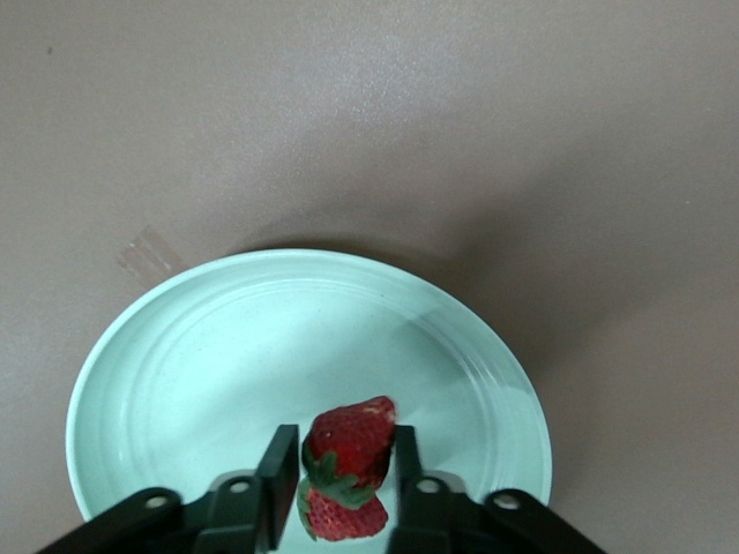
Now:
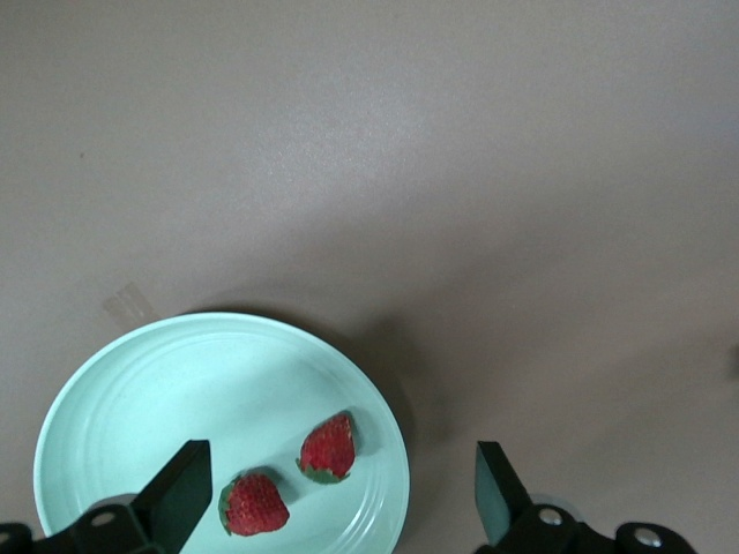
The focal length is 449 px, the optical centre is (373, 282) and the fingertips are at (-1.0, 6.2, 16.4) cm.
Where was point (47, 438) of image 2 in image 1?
[77, 431]
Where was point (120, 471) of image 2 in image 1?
[176, 462]
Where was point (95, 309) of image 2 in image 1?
[110, 267]
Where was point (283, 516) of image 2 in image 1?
[381, 519]
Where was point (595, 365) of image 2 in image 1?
out of view
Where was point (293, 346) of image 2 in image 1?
[371, 290]
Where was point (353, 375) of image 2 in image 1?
[453, 316]
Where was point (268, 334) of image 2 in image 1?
[336, 276]
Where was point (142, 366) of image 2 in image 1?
[179, 334]
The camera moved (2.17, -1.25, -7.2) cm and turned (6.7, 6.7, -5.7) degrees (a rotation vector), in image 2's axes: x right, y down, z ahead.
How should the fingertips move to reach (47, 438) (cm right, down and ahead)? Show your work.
Match in image 1: (77, 431)
Lens distortion: small
Corrected for the turn = (77, 431) rotated by (-6.7, -6.7, 5.7) degrees = (-40, 472)
Disparity in x = -40 - 47 = -87 px
Pixels from centre = -40 - 373 = -413 px
Depth = (focal length * move right - pixels from centre * move ahead) / disparity = (449 * 2.17 - (-413) * (-7.2)) / (-87) = (974.33 - 2973.6) / (-87) = -1999.27 / (-87) = 23.0 cm
Right of the camera ≈ -16.9 cm
Down from the camera ≈ 8.1 cm
Offset = (right, down, depth) - fingertips = (-16.9, 8.1, 23.0) - (-1.0, 6.2, 16.4) = (-15.9, 1.9, 6.6) cm
Between the fingers? no
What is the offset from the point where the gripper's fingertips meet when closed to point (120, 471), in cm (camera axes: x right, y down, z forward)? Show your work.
Match in image 1: (176, 462)
Lens distortion: small
Corrected for the turn = (176, 462) rotated by (-6.7, -6.7, 5.7) degrees = (74, 514)
Disparity in x = 74 - 120 = -46 px
Pixels from centre = 74 - 373 = -299 px
Depth = (focal length * move right - pixels from centre * move ahead) / disparity = (449 * 2.17 - (-299) * (-7.2)) / (-46) = (974.33 - 2152.8) / (-46) = -1178.47 / (-46) = 25.6 cm
Right of the camera ≈ -14.5 cm
Down from the camera ≈ 11.0 cm
Offset = (right, down, depth) - fingertips = (-14.5, 11.0, 25.6) - (-1.0, 6.2, 16.4) = (-13.5, 4.8, 9.2) cm
Between the fingers? no
